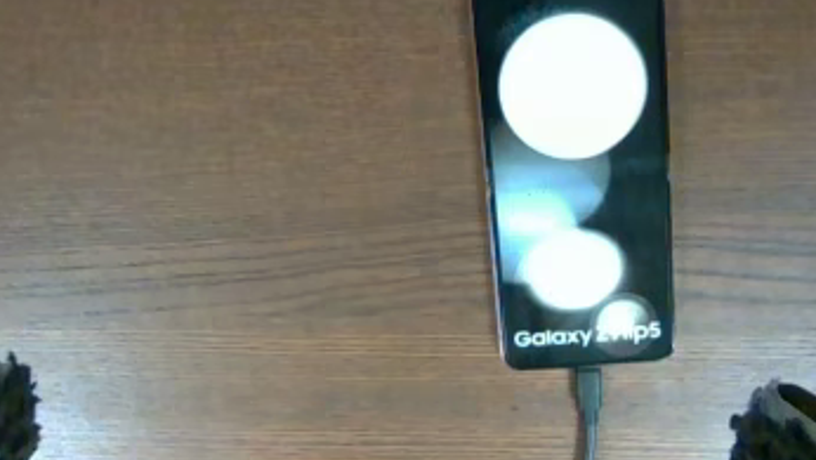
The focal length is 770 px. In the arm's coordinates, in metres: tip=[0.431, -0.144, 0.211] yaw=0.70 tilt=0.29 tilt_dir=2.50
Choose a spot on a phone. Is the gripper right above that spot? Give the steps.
Phone: at (571, 67)
Spot straight below the gripper: (437, 137)
Offset right in the picture ≈ 0.051 m
Offset up in the picture ≈ 0.031 m
Picture right, in the arm's axes = (cos(yaw), sin(yaw)) = (cos(0.70), sin(0.70)) = (0.765, 0.644)
Picture up, in the arm's axes = (-sin(yaw), cos(yaw)) = (-0.644, 0.765)
Move = offset right * picture right + offset up * picture up = 0.051 * (0.765, 0.644) + 0.031 * (-0.644, 0.765) = (0.019, 0.057) m
Target = tip + move = (0.431, -0.144) + (0.019, 0.057) = (0.450, -0.087) m
Distance to move = sqrt(0.019^2 + 0.057^2) = 0.060 m
Lined up (within 0.02 m)? 0.060 >= 0.02, so no
